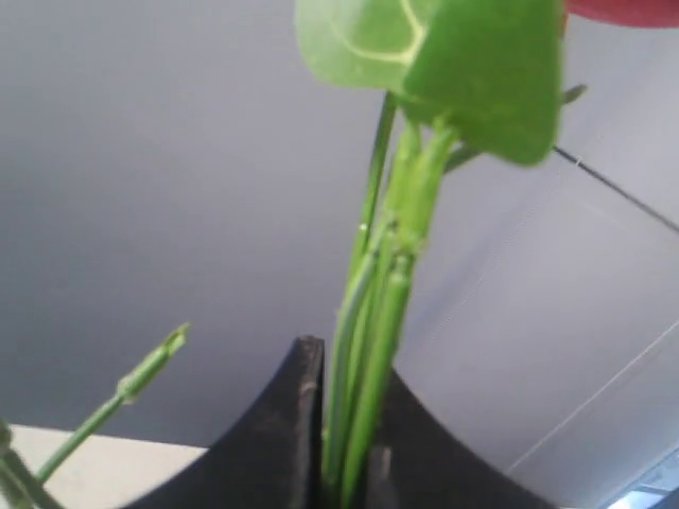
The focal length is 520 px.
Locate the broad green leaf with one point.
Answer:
[445, 49]

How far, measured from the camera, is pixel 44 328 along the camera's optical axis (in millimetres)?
702

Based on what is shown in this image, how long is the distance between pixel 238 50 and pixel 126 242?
0.281 metres

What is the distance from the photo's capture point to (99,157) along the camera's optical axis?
59.5 cm

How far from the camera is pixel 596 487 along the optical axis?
1639 millimetres

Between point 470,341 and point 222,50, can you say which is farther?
point 470,341

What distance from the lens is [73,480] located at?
414 millimetres

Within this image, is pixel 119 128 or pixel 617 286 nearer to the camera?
pixel 119 128

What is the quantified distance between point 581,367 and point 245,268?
2.731 ft

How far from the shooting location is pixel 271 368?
0.878m

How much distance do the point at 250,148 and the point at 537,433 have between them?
1.065m

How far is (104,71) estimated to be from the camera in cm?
54.5

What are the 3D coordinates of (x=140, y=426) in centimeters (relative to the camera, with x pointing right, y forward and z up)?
(-32.4, 86.4, -31.6)

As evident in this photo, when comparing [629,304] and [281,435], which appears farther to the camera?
[629,304]

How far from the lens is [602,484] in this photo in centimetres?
163.8

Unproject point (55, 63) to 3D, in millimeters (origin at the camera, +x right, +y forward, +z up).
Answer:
(-283, 528, 171)

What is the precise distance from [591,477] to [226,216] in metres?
1.469

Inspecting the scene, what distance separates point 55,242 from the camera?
25.14 inches
